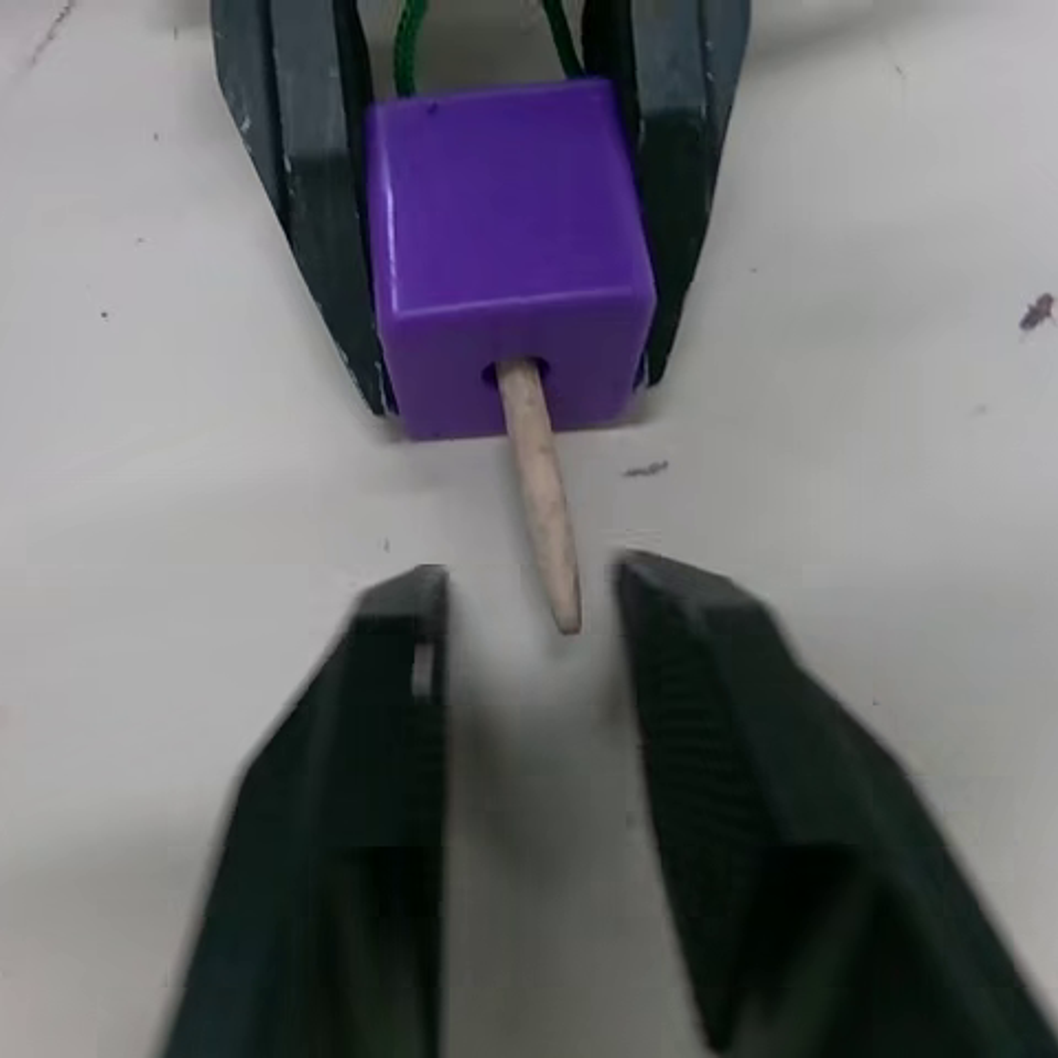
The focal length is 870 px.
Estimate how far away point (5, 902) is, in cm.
9.6
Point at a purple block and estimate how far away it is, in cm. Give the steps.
Pixel: (510, 254)
Edges: (372, 276), (644, 246)
Span in the image = √((644 − 372)² + (276 − 246)²) = 274 px
Physical span ≈ 2.9 cm
Distance = focal length × physical span ÷ span in the image = 870 × 2.9 ÷ 274 = 9.2 cm
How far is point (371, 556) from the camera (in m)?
0.106
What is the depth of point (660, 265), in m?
0.101
